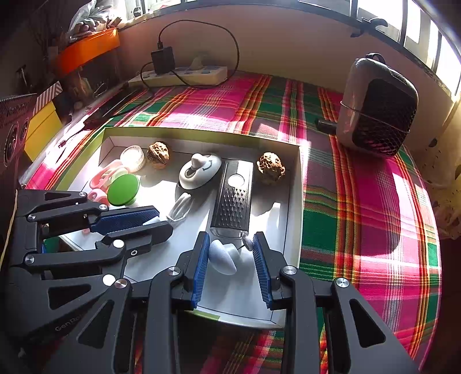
If a robot that mixes up left and right were told to grab the one on the left in this view, which of the grater at column 232, row 204 or the small heater at column 373, row 125 would it grab?
The small heater.
Splitting the picture with one vertical line so the grater at column 232, row 204 and the small heater at column 373, row 125 land on different sides, which side gets the small heater at column 373, row 125: right or left?
Right.
Which side edge, right or left, could the cloth at column 370, row 230 reach only after the longer sideways trip?
Left.
